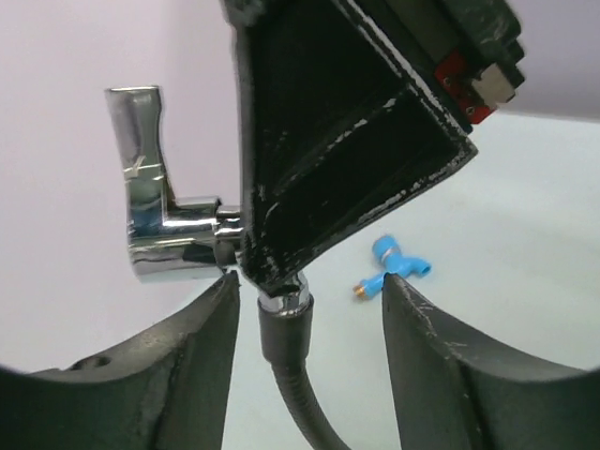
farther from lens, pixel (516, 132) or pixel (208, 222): Pixel (516, 132).
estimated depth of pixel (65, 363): 689 mm.
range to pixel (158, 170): 137 mm.
